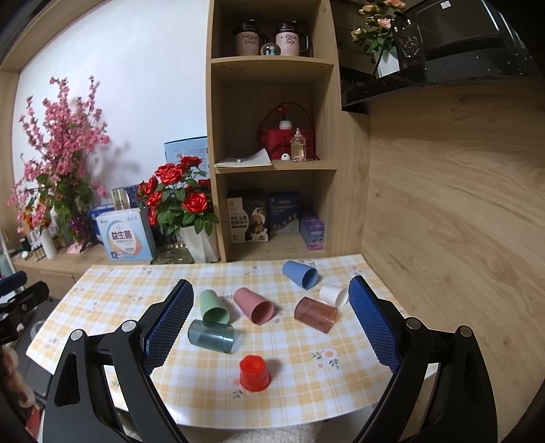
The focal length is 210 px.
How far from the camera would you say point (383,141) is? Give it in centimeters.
about 56 cm
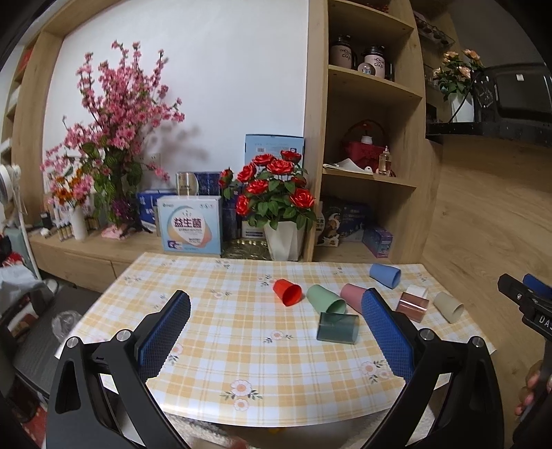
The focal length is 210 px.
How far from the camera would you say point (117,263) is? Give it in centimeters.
about 77 cm
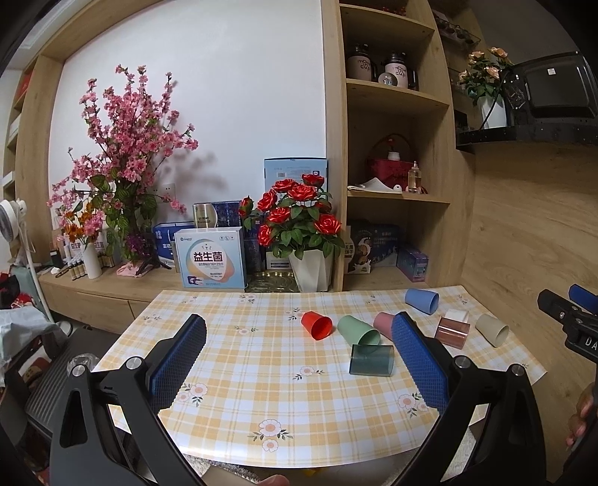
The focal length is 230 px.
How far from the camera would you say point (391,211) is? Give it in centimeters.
about 106 cm
